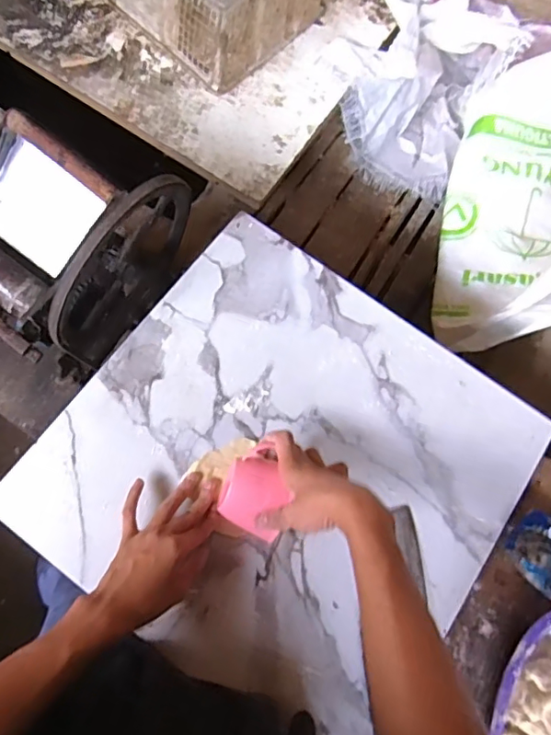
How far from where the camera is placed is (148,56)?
106.9cm

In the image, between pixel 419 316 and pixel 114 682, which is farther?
pixel 419 316

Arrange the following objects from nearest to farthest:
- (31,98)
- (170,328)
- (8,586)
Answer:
(170,328) < (31,98) < (8,586)

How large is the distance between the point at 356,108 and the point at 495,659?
1.014 m

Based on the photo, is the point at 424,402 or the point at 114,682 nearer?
the point at 114,682

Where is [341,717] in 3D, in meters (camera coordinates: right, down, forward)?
(0.067, 0.366, 0.574)

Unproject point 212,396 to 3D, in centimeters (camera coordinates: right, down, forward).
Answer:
(-7.9, 3.7, 65.8)

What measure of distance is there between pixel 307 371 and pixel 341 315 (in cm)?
9.2

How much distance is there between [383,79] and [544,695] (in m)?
1.080

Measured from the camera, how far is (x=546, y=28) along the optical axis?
129.1 cm

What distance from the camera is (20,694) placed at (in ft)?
1.311

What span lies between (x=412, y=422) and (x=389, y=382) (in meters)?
0.057

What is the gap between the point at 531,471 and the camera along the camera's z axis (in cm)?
70.6

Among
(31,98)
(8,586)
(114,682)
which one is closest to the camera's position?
(114,682)

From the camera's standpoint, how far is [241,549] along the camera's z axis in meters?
0.604

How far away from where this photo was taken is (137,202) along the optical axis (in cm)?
58.1

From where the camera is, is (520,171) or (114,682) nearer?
(114,682)

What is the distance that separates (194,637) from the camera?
0.570 m

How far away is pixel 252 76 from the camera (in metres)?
1.096

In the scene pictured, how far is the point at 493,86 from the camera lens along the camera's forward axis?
3.915 ft

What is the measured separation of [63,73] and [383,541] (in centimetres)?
104.6

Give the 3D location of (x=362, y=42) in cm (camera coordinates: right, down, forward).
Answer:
(17.7, -67.9, 116.1)

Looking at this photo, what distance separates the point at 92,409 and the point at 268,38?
0.871 metres
